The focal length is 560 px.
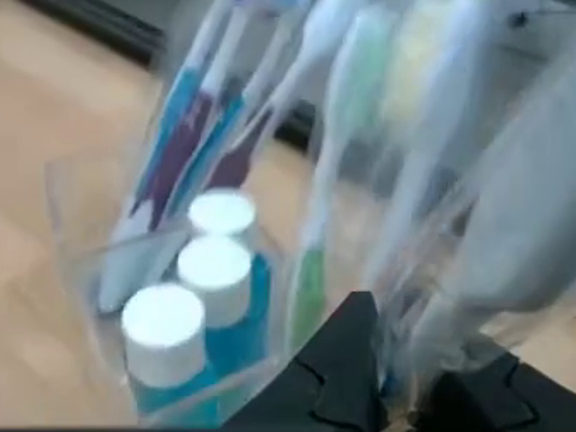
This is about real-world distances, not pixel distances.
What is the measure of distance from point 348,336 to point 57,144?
33.6 centimetres

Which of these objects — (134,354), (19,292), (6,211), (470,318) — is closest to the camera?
(470,318)

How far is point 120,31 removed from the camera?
1.494 ft

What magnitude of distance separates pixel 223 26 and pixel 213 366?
12.0 centimetres

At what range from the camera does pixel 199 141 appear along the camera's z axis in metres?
0.219

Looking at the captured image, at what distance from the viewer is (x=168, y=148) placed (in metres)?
0.224

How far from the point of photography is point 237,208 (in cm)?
19.6

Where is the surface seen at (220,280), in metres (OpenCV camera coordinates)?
(-0.020, 0.020, 0.172)

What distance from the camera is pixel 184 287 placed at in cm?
17.2

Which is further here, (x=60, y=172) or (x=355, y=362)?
(x=60, y=172)

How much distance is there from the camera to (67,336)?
265 millimetres

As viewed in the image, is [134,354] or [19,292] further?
[19,292]

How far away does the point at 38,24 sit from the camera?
0.492m

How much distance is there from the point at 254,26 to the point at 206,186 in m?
0.063

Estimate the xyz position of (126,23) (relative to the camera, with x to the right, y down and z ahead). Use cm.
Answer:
(-13.2, -15.8, 46.5)

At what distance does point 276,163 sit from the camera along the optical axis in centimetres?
36.8

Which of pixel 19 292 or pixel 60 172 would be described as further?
pixel 60 172

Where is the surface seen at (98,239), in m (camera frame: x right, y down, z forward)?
(-0.101, 0.013, 0.307)

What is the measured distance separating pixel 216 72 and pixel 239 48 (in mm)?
13

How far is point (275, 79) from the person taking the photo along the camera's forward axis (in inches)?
8.20

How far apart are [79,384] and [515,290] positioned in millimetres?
228

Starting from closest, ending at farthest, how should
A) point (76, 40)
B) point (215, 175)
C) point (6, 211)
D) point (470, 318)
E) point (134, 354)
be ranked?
point (470, 318) → point (134, 354) → point (215, 175) → point (6, 211) → point (76, 40)
